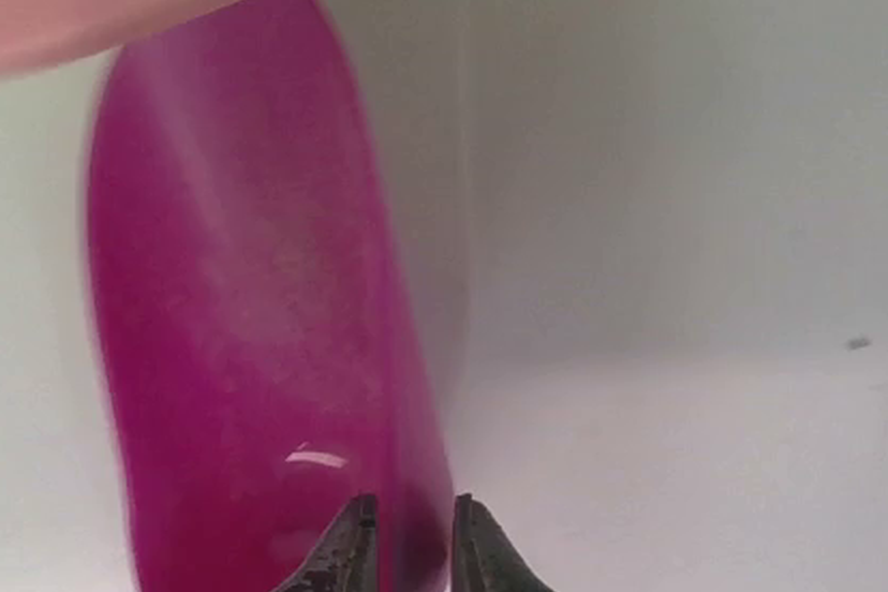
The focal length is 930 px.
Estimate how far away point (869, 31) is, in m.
0.17
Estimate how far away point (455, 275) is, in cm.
18.0
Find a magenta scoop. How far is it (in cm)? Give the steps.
Location: (269, 393)
Opposite edges: (105, 369), (410, 318)
Apparent size = sqrt((410 - 105)^2 + (369 - 318)^2) = 309 px
Physical size ≈ 5.8 cm
Depth = focal length * physical size / apparent size = 930 * 5.8 / 309 = 17.5 cm
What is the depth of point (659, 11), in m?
0.17
